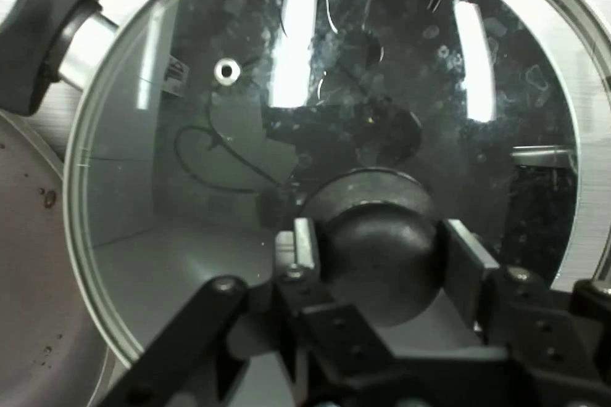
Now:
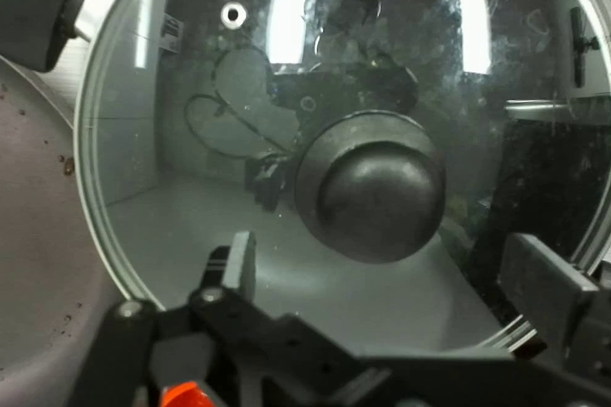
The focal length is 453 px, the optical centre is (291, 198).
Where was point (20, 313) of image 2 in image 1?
out of view
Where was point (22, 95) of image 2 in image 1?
[1, 129]
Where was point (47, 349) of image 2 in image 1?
[27, 381]
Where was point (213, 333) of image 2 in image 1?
on the gripper
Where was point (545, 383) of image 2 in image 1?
on the gripper
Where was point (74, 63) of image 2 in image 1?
[55, 97]
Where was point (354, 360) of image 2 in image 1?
on the gripper
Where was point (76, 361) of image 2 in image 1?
[56, 392]
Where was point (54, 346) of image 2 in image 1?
[33, 377]
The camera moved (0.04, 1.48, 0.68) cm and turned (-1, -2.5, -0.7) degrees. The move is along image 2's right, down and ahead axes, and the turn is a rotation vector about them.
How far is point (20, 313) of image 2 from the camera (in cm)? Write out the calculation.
Same point in image 1: out of view, so can't triangulate
Depth: about 34.3 cm
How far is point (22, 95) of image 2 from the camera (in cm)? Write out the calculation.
Same point in image 1: (1, 129)
Lens distortion: small
With the camera's turn undone = (1, 129) rotated by (1, 2.5, 0.7) degrees = (28, 119)
Disparity in y = 119 - 95 = 24 px
Pixels from centre = 119 - 198 = -79 px
Depth = (focal length * move down - pixels from centre * move ahead) / disparity = (453 * 1.48 - (-79) * 0.68) / 24 = (670.44 - (-53.72)) / 24 = 724.16 / 24 = 30.2 cm
